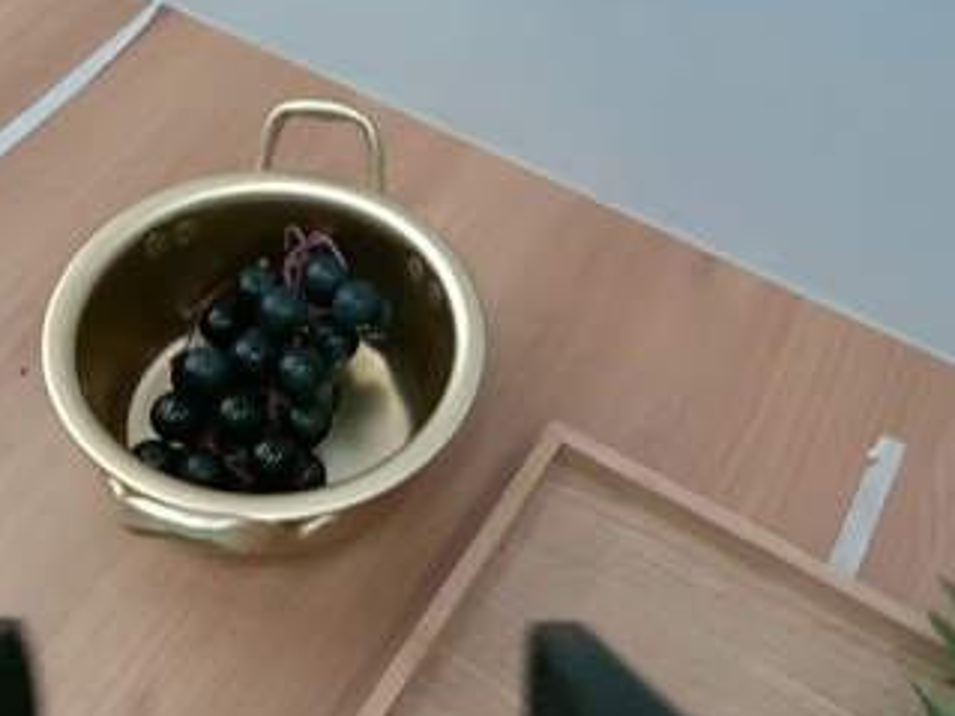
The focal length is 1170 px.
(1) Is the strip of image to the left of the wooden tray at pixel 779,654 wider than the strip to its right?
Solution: Yes
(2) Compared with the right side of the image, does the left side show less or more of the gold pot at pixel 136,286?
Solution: More
